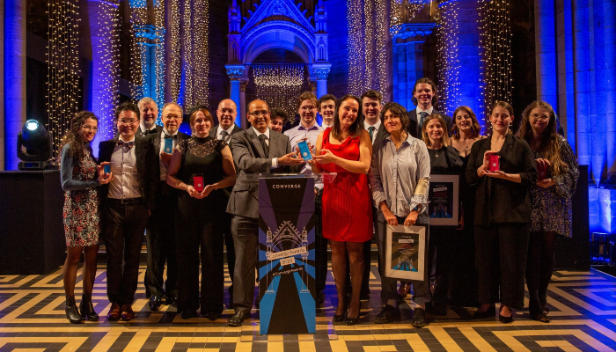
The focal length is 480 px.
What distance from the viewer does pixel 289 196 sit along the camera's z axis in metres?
3.53

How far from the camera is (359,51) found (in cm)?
1560

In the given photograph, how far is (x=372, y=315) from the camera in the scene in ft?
13.9

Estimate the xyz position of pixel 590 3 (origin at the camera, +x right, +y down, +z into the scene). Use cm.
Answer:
(431, -264, 728)

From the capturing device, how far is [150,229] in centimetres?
452

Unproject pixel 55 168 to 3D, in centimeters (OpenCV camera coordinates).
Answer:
(-367, -11, 691)

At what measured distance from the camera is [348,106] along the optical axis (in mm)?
3805

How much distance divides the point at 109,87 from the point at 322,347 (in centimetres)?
874

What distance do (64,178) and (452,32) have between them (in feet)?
25.5

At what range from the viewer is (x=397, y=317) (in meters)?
4.10

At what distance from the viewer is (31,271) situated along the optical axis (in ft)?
19.2

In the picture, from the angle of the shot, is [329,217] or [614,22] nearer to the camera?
[329,217]

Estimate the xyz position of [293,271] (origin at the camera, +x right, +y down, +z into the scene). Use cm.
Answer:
(-11, 72, 358)

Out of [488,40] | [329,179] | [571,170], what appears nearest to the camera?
[329,179]

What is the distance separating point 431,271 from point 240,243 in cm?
174

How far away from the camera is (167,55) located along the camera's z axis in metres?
11.3

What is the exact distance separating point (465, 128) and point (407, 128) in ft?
2.47

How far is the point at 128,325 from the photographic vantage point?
399 cm

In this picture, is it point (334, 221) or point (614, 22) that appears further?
point (614, 22)

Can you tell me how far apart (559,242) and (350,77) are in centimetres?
1153

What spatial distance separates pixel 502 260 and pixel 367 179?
1320mm

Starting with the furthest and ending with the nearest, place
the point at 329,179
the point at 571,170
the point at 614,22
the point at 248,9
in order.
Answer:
the point at 248,9 → the point at 614,22 → the point at 571,170 → the point at 329,179
